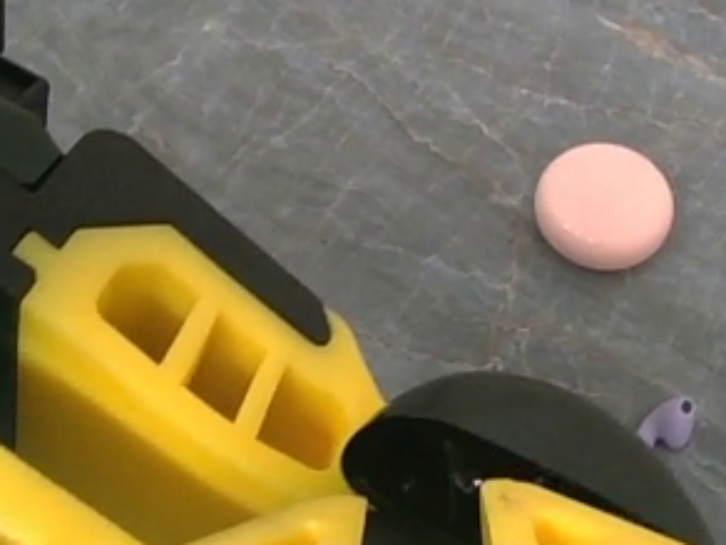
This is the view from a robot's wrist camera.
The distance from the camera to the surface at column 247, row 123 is 39 centimetres.
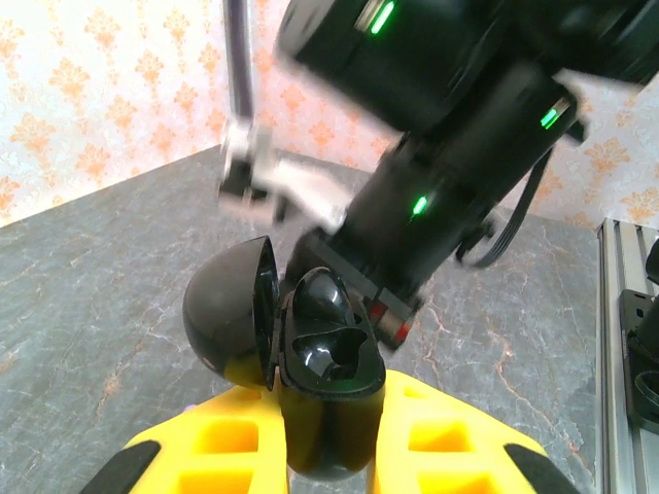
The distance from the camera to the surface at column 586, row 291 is 48 centimetres.
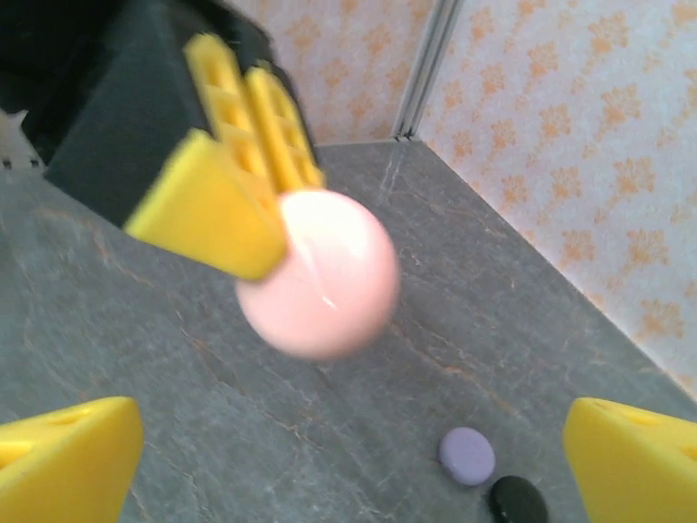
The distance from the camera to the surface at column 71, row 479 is 7 centimetres.
